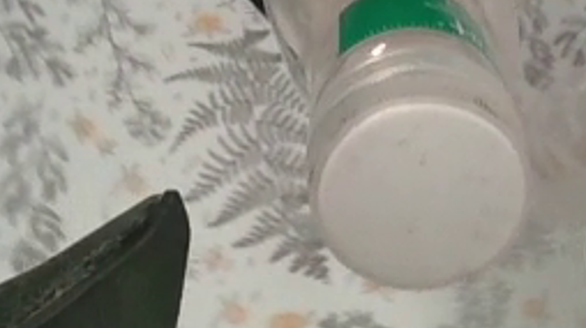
Sharing only one half of the picture, right or left, which half would mostly show the white cap seen at 416,148? right
Sweeping your eyes across from the left edge, would the white cap seen at 416,148 be seen after or before the midpoint? after
